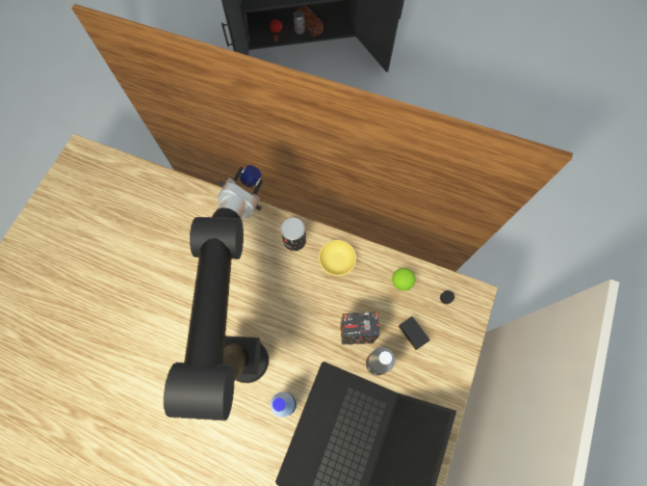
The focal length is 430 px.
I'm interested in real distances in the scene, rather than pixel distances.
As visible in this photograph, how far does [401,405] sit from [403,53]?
222.5 centimetres

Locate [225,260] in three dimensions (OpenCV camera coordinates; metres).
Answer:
(-0.212, 0.039, 0.927)

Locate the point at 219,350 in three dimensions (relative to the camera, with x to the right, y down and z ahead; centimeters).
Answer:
(-19.5, 20.1, 80.3)

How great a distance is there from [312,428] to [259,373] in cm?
20.6

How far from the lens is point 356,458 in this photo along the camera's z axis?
3.814 feet

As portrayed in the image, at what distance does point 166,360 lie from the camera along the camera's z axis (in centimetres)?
125.6

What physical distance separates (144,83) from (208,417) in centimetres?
133.9

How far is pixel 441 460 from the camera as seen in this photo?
100.5 centimetres

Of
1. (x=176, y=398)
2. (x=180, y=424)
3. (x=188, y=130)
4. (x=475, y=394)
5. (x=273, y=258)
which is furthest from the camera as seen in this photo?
(x=188, y=130)

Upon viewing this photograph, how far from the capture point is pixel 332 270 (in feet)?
4.421

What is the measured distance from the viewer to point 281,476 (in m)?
1.145

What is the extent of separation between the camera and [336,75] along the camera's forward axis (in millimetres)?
2646

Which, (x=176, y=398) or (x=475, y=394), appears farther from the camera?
(x=475, y=394)

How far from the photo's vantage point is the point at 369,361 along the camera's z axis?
115.6 centimetres

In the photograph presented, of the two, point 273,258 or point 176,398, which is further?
point 273,258

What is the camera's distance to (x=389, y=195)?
169.1 centimetres

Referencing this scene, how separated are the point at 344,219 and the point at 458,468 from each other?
1104mm

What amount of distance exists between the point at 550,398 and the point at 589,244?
1.433 metres

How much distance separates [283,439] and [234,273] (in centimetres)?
50.1

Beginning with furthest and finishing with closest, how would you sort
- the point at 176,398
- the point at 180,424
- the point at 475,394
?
the point at 475,394 > the point at 180,424 > the point at 176,398

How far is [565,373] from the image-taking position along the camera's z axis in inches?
43.67

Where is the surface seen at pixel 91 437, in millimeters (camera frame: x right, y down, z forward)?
(-650, 544, 1182)

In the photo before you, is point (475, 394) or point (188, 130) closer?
point (475, 394)
